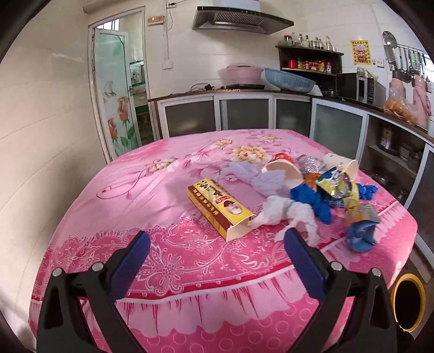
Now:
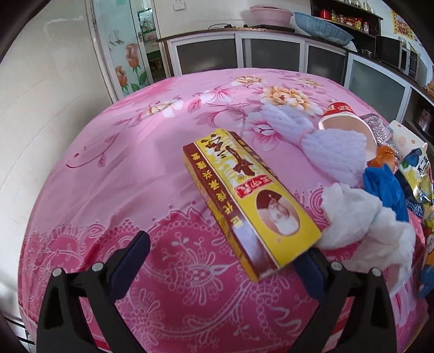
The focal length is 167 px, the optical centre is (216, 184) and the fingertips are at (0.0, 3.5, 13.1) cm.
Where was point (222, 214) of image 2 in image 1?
[209, 212]
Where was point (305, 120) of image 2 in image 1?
[253, 169]
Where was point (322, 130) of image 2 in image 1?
[262, 173]
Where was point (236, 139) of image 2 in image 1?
[214, 182]
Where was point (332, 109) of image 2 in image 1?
[273, 158]
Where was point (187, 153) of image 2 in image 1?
[190, 189]
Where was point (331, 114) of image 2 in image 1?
[270, 162]
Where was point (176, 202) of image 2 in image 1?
[185, 215]
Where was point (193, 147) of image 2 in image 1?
[193, 187]
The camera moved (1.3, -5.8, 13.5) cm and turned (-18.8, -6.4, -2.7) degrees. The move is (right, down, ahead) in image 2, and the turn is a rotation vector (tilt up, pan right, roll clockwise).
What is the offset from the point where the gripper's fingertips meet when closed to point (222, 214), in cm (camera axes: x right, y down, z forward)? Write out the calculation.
In image 1: (209, 212)
Lens distortion: small
Without the rotation = (209, 212) rotated by (18.8, 6.4, 2.7) degrees = (228, 157)
Shift in y = 157 − 214 = -57 px
Pixels from centre = 157 − 184 = -27 px
Depth = (focal length × move down − pixels from centre × move ahead) / shift = (167 × (-5.8) − (-27) × 13.5) / (-57) = (-968.6 − (-364.5)) / (-57) = -604.1 / (-57) = 10.6 cm
Right of the camera = (x − centre x) × depth / focal length = (222 − 216) × 10.6 / 167 = 0.4 cm
Down from the camera = (y − centre y) × depth / focal length = (214 − 184) × 10.6 / 167 = 1.9 cm
Offset = (right, down, depth) − fingertips = (0.4, 1.9, 10.6) − (0.0, 3.5, 13.1) = (0.4, -1.6, -2.5) cm
Is that point where the fingertips would close? no
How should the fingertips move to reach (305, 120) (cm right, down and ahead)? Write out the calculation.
In image 1: (253, 169)
Lens distortion: too large to triangulate
Depth by eye ≈ 16.3 cm
Right of the camera ≈ 10.2 cm
Down from the camera ≈ -7.4 cm
Offset = (right, down, depth) − fingertips = (10.2, -7.4, 16.3) − (0.0, 3.5, 13.1) = (10.2, -10.9, 3.2) cm
Is that point where the fingertips would close? no
